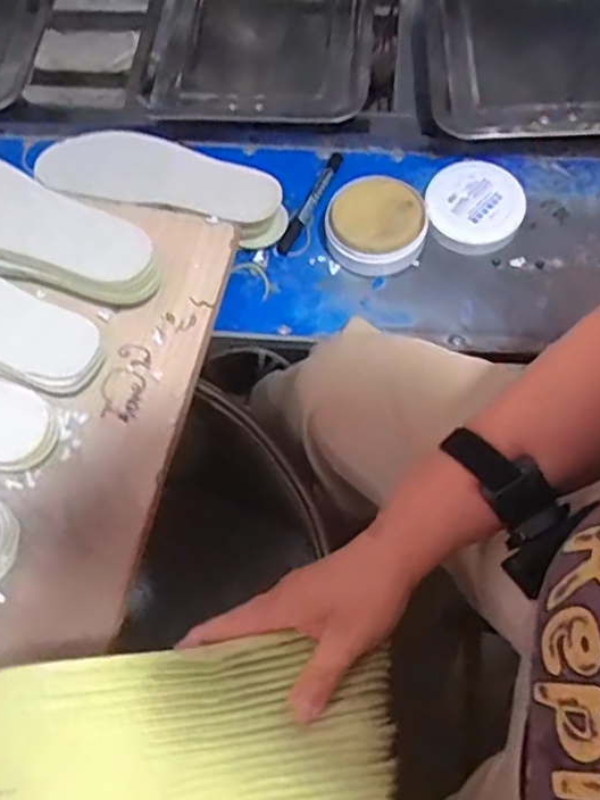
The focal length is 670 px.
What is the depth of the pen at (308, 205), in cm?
73.5
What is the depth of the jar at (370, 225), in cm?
70.0
